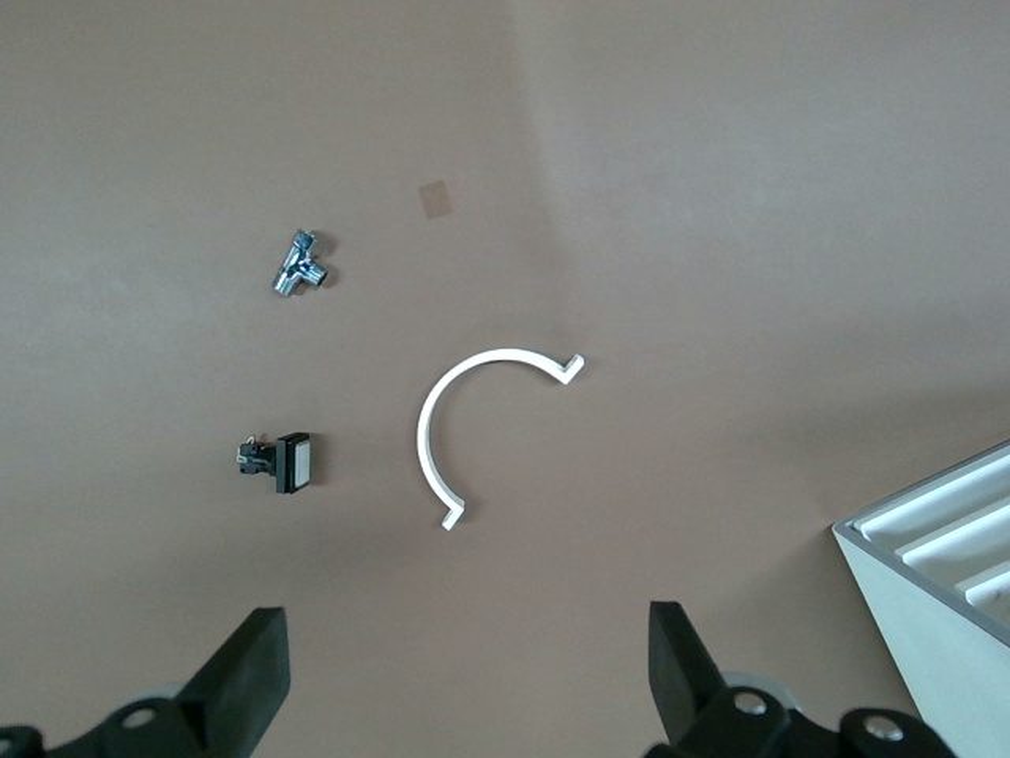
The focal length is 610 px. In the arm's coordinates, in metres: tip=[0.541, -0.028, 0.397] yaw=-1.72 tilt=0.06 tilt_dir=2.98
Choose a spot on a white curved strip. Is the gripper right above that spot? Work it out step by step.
White curved strip: pixel (521, 356)
Where the gripper would land: (499, 389)
Gap right in the image ≈ 0.021 m
Gap up in the image ≈ 0.031 m
Image right, in the arm's axes = (cos(yaw), sin(yaw)) = (cos(-1.72), sin(-1.72)) = (-0.149, -0.989)
Image up, in the arm's axes = (-sin(yaw), cos(yaw)) = (0.989, -0.149)
Move = gap right * image right + gap up * image up = 0.021 * (-0.149, -0.989) + 0.031 * (0.989, -0.149) = (0.028, -0.025) m
Target = tip + move = (0.541, -0.028) + (0.028, -0.025) = (0.569, -0.053) m
Distance to move = sqrt(0.028^2 + (-0.025)^2) = 0.038 m
Lined up (within 0.02 m)? 0.038 >= 0.02, so no
